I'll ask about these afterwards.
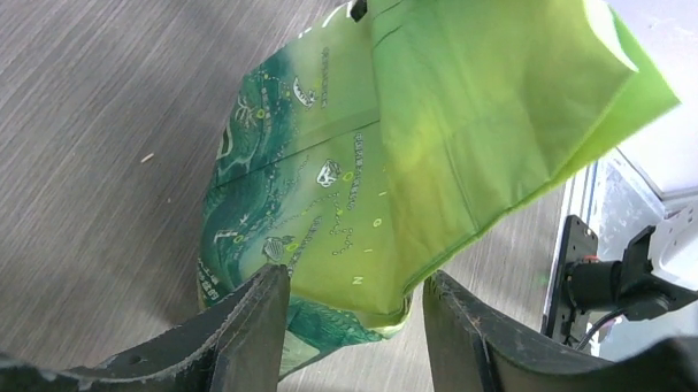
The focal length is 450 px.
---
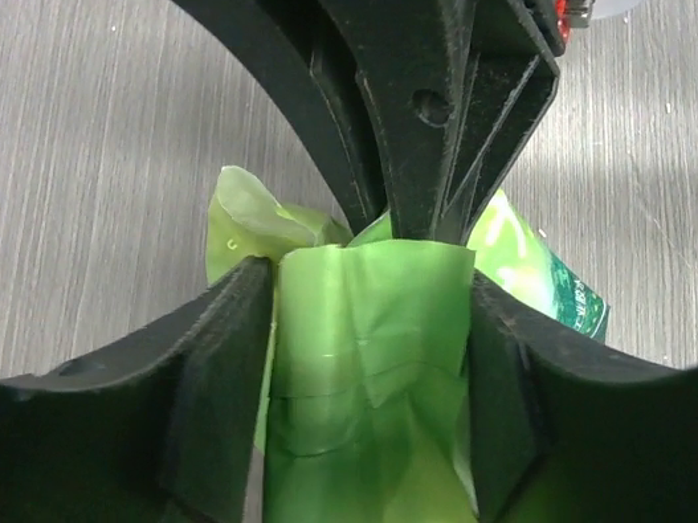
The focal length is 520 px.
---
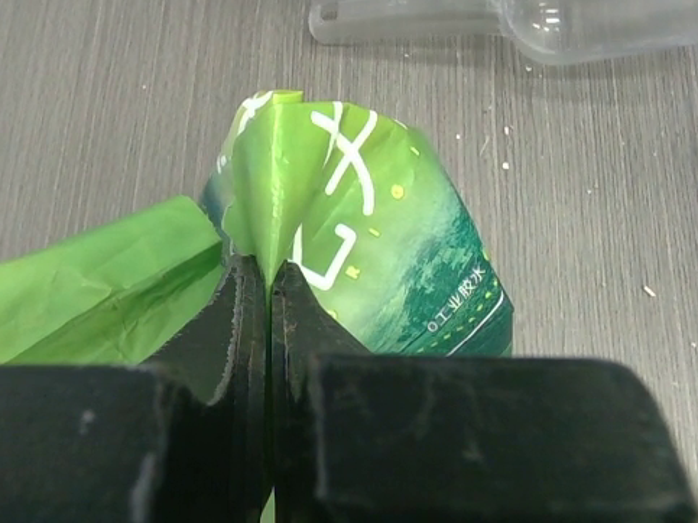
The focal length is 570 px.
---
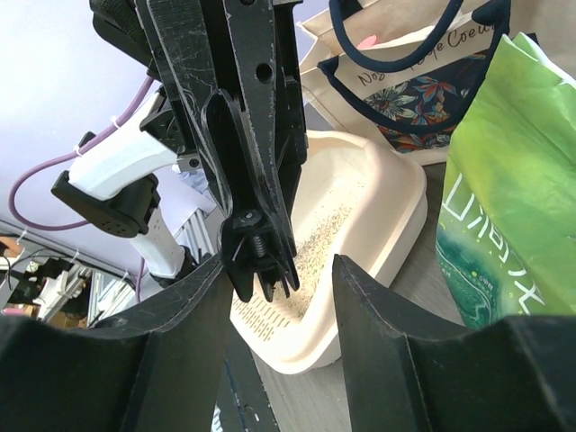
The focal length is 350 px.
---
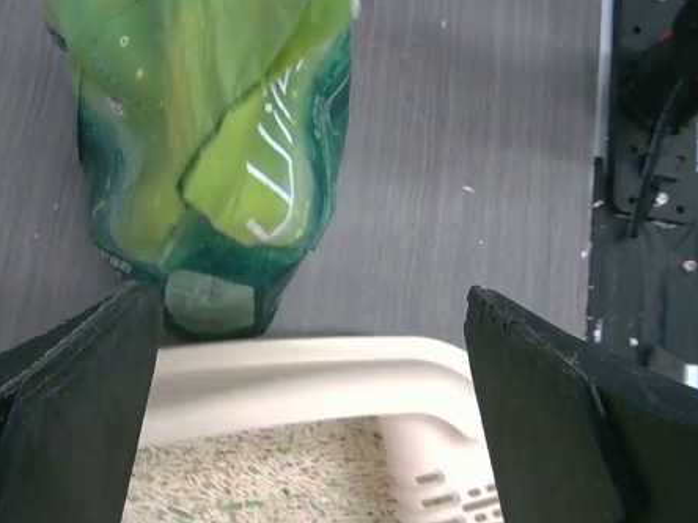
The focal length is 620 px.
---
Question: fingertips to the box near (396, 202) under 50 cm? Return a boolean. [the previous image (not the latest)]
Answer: true

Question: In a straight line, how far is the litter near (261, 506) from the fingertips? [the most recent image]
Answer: The litter near (261, 506) sits 27.6 cm from the gripper's fingertips.

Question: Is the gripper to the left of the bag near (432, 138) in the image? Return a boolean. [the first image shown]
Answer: true

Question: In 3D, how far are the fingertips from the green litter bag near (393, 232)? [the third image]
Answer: From the end effector fingertips to the green litter bag near (393, 232) it is 4.1 cm.

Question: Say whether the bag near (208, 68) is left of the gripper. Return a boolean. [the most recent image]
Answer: true

